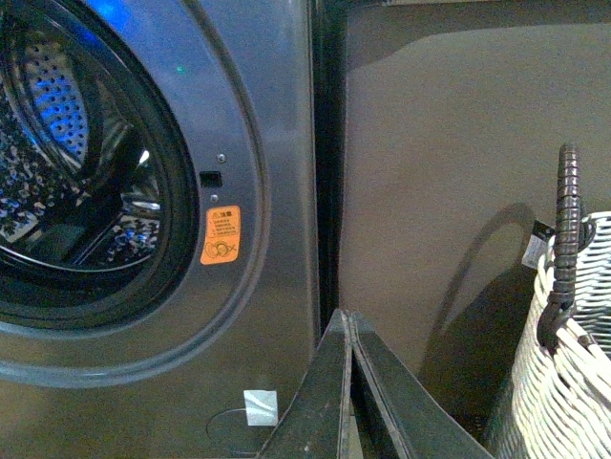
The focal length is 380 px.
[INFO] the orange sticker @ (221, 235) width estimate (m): 0.032
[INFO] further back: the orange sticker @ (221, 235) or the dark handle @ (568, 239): orange sticker
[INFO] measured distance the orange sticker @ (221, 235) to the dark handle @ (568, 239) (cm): 27.0
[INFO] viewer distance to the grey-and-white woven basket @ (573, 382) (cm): 21.5
